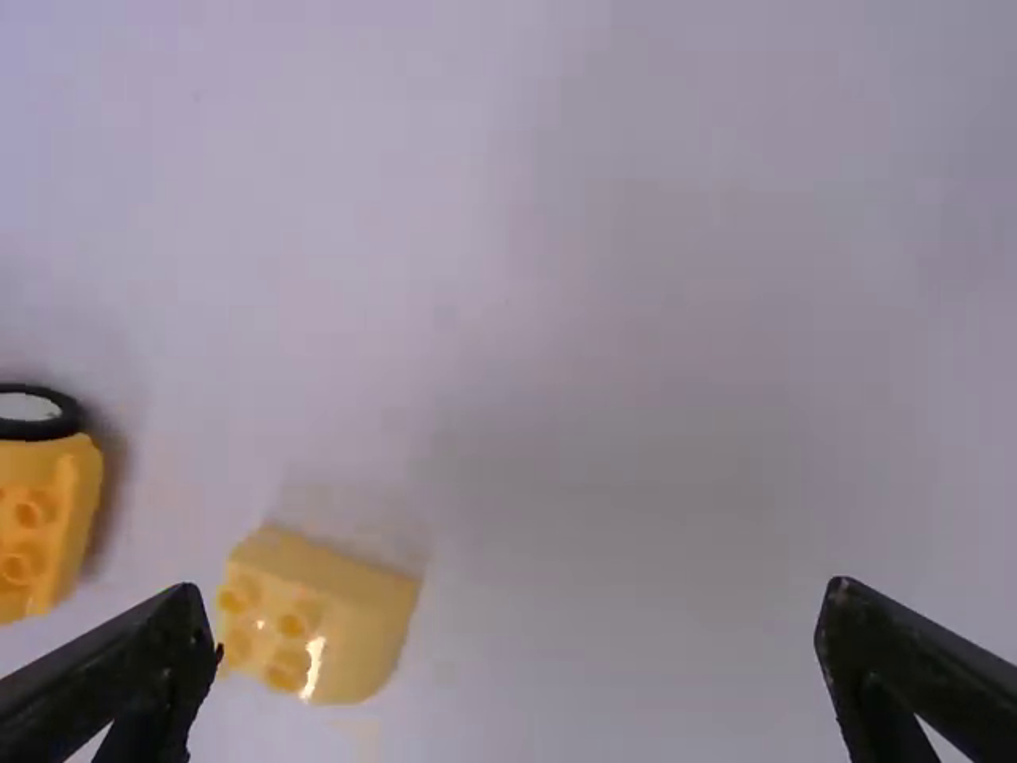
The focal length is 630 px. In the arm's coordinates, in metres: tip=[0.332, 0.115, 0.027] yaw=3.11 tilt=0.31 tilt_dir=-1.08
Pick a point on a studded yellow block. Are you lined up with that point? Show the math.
Studded yellow block: at (312, 619)
Where the gripper would land: (555, 480)
Offset right in the image ≈ -0.057 m
Offset up in the image ≈ -0.032 m
Image right, in the arm's axes = (cos(yaw), sin(yaw)) = (cos(3.11), sin(3.11)) = (-1.000, 0.032)
Image up, in the arm's axes = (-sin(yaw), cos(yaw)) = (-0.032, -1.000)
Move = offset right × image right + offset up × image up = -0.057 × (-1.000, 0.032) + (-0.032) × (-0.032, -1.000) = (0.058, 0.030) m
Goal = tip + move = (0.332, 0.115) + (0.058, 0.030) = (0.390, 0.145) m
Distance to move = √(0.058² + 0.030²) = 0.065 m
Lined up (within 0.02 m)? 0.065 ≥ 0.02, so no
